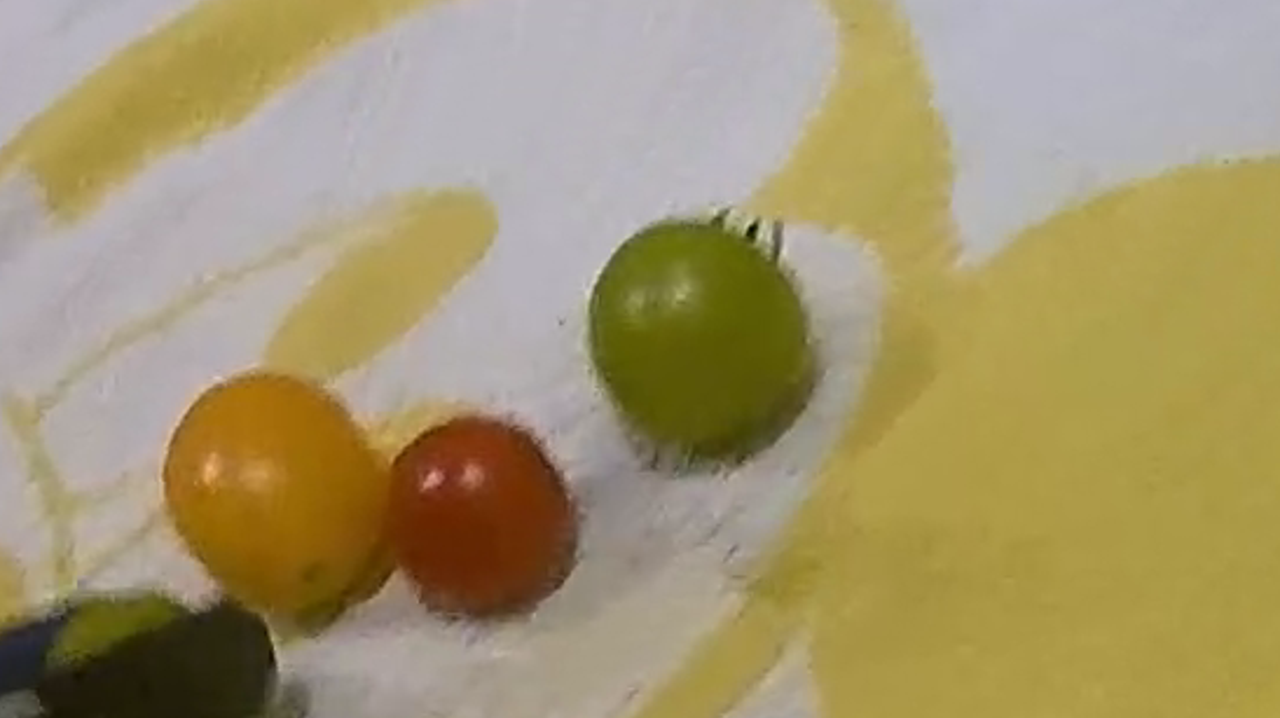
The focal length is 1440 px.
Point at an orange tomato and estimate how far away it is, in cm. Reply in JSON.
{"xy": [277, 485], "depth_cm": 21.8}
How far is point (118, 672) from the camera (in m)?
0.18
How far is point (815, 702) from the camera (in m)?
0.19
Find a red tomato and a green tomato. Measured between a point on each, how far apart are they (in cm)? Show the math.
Red tomato: pixel (473, 496), depth: about 20.9 cm
Green tomato: pixel (693, 328), depth: about 21.2 cm
Gap in the image plane: about 4.1 cm
Depth gap = 21.2 - 20.9 = 0.3 cm
Distance = sqrt(gap in the image plane^2 + depth gap^2) = sqrt(4.1^2 + 0.3^2) = 4.1 cm
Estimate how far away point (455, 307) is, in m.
0.28
